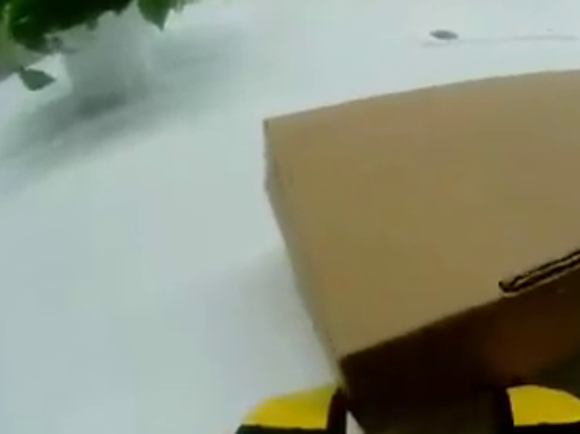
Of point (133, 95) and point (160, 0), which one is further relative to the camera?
point (133, 95)

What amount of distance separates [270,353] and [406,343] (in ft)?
0.48

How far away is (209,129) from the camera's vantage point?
0.40m

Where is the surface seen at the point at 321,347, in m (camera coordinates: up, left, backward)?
(-0.070, -0.014, -0.208)

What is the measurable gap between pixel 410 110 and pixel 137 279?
0.21 m

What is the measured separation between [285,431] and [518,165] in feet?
0.35

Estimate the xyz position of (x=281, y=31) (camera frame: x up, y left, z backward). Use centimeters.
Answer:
(30.0, 3.0, -61.2)

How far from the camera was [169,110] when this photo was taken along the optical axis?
45.6cm

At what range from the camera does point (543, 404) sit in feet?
0.26

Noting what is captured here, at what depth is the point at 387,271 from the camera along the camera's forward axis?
0.302 ft

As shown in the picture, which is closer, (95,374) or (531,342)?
(531,342)

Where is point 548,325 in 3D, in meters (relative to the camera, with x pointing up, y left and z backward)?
(-0.030, -0.067, -0.088)

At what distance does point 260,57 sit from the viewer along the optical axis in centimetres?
53.2

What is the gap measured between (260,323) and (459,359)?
15.5cm

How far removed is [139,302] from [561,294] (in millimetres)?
248

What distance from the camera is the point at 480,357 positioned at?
0.286 feet

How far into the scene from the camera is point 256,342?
8.62 inches

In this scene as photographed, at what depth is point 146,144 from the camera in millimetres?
407

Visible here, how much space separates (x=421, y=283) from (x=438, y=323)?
1.1cm

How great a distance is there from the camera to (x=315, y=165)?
5.59 inches

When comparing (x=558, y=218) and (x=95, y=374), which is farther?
(x=95, y=374)

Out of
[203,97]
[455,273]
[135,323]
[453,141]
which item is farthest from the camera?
[203,97]

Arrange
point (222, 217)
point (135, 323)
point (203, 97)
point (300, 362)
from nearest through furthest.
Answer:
point (300, 362) → point (135, 323) → point (222, 217) → point (203, 97)
